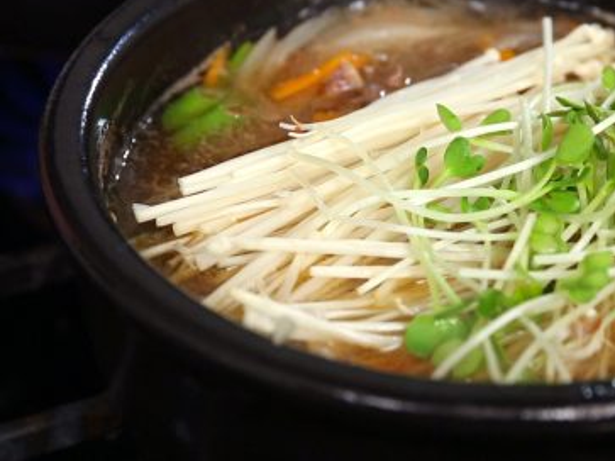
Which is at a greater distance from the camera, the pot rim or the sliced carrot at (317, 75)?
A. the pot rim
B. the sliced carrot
B.
